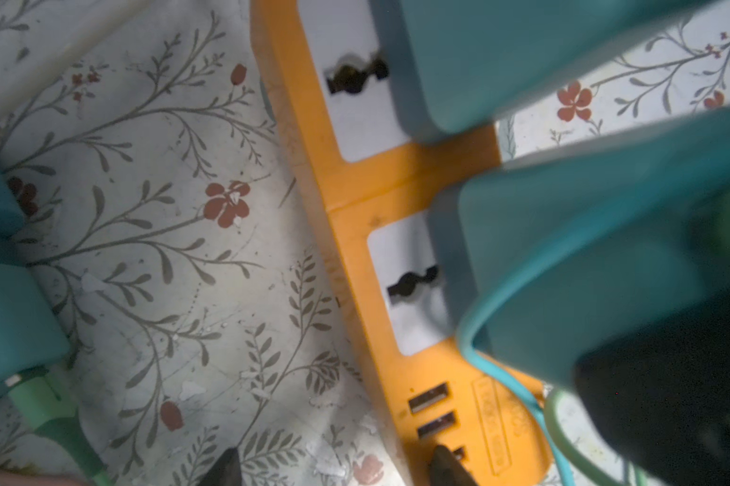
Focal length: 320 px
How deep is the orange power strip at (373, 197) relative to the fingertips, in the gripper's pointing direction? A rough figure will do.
about 2 centimeters
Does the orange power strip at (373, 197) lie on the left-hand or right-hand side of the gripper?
right
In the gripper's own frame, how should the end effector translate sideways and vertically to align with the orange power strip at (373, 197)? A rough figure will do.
1 centimeter to the right, 7 centimeters up
